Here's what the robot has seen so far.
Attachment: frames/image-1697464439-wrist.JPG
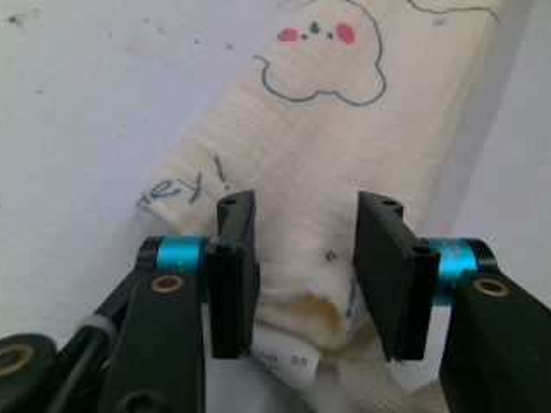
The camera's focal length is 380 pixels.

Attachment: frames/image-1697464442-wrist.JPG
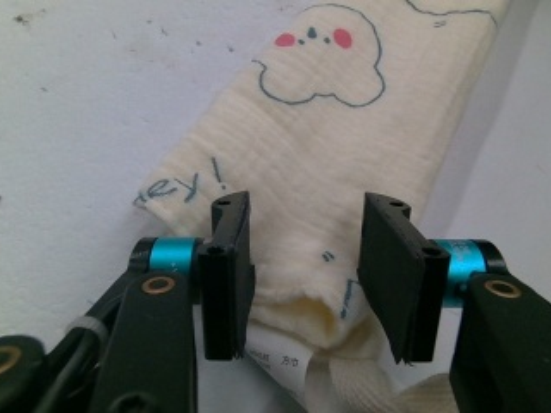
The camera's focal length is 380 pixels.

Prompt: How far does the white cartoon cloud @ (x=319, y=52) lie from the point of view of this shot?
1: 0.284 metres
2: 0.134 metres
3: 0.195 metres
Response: 2

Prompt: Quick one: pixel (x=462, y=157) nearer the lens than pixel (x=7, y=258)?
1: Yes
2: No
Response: 2

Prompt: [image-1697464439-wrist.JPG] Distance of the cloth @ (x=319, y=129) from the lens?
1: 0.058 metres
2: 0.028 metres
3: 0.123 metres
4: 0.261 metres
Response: 3

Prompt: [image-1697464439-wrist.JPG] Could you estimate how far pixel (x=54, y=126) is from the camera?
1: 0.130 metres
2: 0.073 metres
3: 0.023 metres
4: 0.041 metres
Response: 1

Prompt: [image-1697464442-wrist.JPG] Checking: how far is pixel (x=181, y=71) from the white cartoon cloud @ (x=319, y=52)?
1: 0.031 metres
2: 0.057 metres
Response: 2

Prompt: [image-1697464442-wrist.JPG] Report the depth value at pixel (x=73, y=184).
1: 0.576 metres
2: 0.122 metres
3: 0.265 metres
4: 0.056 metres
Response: 2

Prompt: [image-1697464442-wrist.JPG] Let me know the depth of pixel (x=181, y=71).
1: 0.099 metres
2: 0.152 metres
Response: 2

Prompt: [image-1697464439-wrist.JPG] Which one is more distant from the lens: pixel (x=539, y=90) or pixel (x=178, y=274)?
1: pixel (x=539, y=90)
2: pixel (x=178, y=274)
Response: 1

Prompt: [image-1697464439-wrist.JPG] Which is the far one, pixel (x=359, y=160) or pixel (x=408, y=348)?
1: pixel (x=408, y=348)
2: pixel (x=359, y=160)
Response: 2

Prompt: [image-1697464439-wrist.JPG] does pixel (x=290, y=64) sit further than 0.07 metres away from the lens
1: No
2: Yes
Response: 2

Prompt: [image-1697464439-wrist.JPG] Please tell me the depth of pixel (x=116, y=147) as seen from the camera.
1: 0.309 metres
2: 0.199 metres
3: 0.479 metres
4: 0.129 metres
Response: 4

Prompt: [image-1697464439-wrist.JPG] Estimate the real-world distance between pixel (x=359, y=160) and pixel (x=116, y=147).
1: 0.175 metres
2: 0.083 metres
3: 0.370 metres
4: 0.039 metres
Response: 2

